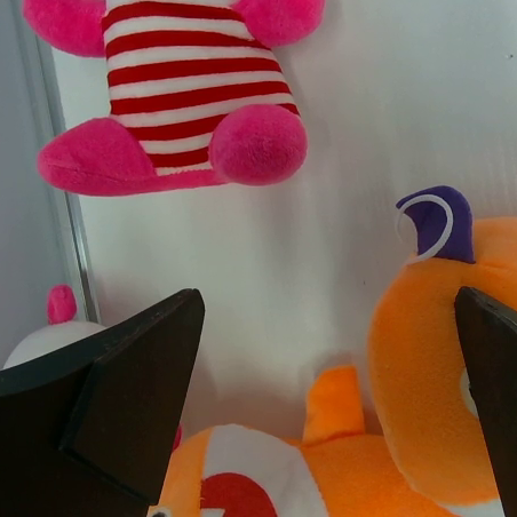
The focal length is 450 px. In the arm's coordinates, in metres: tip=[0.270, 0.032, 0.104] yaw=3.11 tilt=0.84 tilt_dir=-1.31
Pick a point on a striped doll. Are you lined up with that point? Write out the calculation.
Striped doll: at (206, 113)
Spot straight below the gripper: (383, 267)
Error right in the picture ≈ -0.063 m
Error up in the picture ≈ 0.071 m
Picture right, in the arm's axes = (cos(yaw), sin(yaw)) = (cos(3.11), sin(3.11)) = (-1.000, 0.032)
Picture up, in the arm's axes = (-sin(yaw), cos(yaw)) = (-0.032, -1.000)
Move = error right × picture right + error up × picture up = -0.063 × (-1.000, 0.032) + 0.071 × (-0.032, -1.000) = (0.061, -0.073) m
Target = tip + move = (0.270, 0.032) + (0.061, -0.073) = (0.331, -0.041) m
Distance to move = √(0.061² + (-0.073)²) = 0.095 m
Lined up (within 0.02 m)? 0.095 ≥ 0.02, so no
